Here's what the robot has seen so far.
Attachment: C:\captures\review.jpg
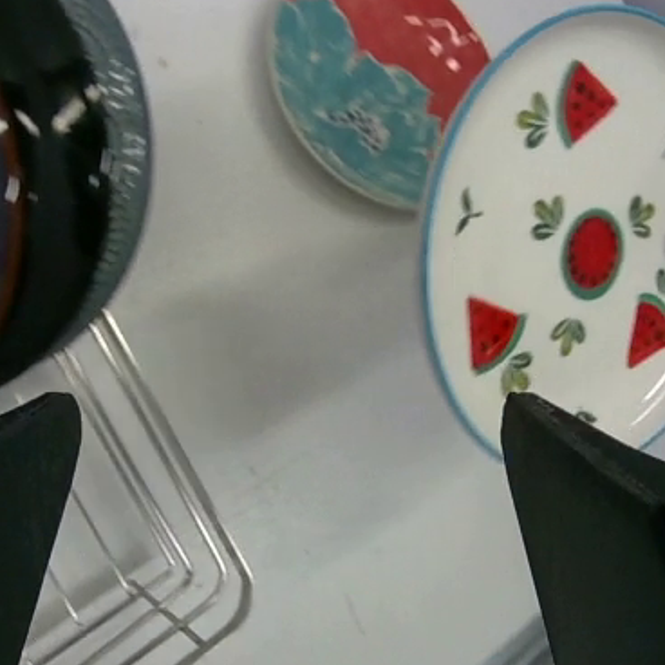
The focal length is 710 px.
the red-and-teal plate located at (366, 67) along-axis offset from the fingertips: 416 mm
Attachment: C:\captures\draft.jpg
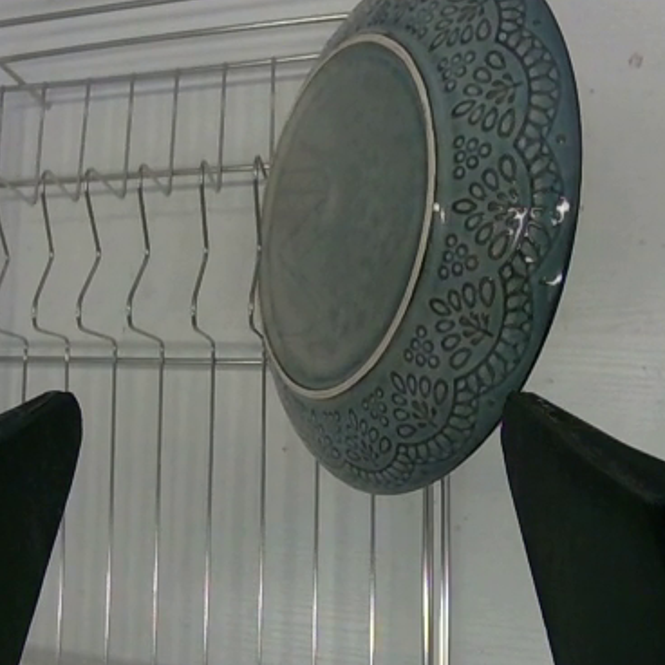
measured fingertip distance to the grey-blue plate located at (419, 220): 98 mm
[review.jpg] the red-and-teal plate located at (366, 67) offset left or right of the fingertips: Right 45 mm
